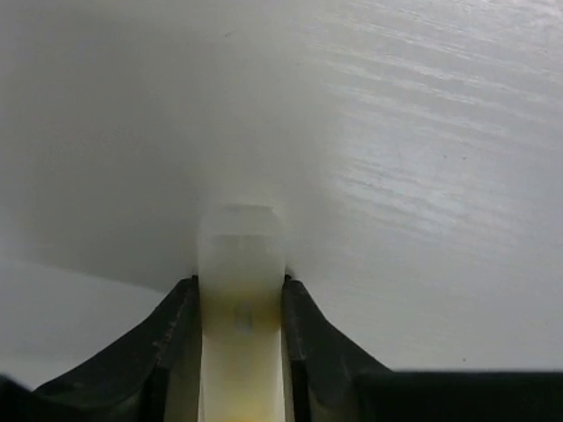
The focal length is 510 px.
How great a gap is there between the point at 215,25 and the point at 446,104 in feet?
0.188

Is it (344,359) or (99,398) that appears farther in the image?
(344,359)

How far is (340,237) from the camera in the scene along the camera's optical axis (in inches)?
5.55

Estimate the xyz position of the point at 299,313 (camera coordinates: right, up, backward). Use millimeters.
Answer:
(4, -23, -114)

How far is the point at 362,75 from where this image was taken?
11.9 cm

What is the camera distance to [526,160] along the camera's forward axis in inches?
5.17

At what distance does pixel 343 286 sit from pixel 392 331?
25mm

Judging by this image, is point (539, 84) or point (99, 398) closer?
point (99, 398)

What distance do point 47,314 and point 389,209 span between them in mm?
107

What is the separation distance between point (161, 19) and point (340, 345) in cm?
7.9

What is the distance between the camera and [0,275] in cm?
14.3

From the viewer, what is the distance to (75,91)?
11.8cm

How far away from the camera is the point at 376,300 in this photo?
0.153 meters

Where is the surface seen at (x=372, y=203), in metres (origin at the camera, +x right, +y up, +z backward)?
(0.024, 0.002, -0.136)

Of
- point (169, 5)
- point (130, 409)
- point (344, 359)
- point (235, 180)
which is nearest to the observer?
point (130, 409)

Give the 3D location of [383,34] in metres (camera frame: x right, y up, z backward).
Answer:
(0.023, 0.039, -0.114)

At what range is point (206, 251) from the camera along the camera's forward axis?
13.4 cm

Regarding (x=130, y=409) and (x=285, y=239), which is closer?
(x=130, y=409)

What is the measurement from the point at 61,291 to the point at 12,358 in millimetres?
36

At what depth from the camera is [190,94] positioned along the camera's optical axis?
11.9 centimetres

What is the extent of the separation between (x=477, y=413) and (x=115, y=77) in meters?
0.108

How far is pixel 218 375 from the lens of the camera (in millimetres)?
148

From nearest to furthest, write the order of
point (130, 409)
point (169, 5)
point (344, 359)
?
point (130, 409)
point (344, 359)
point (169, 5)
